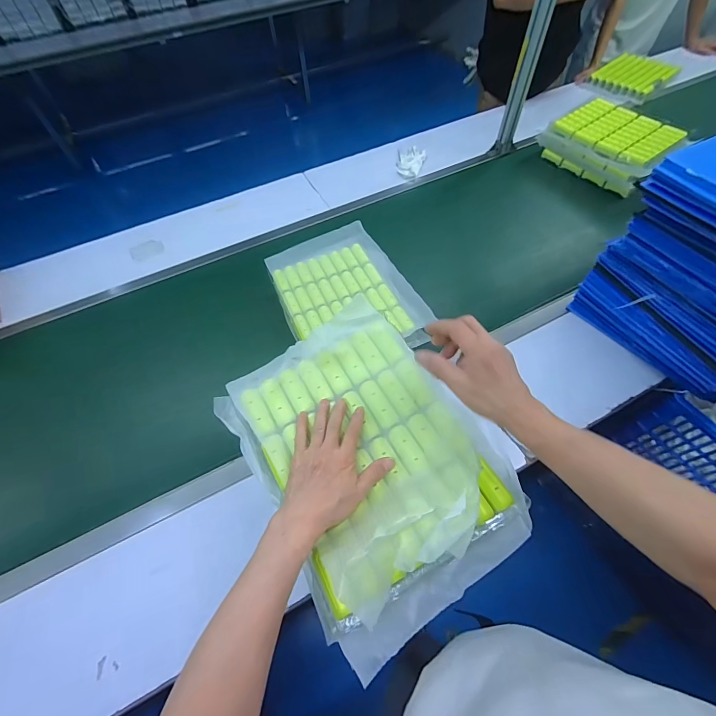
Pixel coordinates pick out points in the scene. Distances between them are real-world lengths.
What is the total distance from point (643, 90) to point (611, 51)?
0.53 metres

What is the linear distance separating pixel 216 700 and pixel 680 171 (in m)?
0.96

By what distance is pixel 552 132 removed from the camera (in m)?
1.24

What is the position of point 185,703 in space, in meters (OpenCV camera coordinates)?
(-0.142, 0.284, 0.289)

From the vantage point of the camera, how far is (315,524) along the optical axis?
0.39m

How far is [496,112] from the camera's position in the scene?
4.077 feet

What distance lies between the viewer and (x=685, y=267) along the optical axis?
653mm

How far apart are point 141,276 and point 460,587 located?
4.028 ft

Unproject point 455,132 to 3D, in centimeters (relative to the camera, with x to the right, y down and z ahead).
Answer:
(36.4, -84.3, 131.4)

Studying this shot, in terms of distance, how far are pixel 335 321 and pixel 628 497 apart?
40.5 cm

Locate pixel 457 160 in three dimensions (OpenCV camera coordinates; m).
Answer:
(0.382, -0.762, 1.353)

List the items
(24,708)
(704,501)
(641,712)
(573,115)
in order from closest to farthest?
(641,712), (704,501), (24,708), (573,115)

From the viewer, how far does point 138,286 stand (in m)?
1.15

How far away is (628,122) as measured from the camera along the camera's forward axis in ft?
3.92

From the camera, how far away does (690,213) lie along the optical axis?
60.7cm

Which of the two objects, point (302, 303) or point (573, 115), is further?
point (573, 115)

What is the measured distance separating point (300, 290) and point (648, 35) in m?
2.33

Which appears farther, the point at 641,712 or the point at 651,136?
the point at 651,136

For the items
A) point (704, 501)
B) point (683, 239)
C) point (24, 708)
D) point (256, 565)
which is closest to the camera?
point (704, 501)

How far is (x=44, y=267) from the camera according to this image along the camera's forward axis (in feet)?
3.47

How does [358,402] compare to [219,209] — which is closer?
[358,402]

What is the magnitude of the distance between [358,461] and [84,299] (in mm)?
1143

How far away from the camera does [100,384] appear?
1.25m
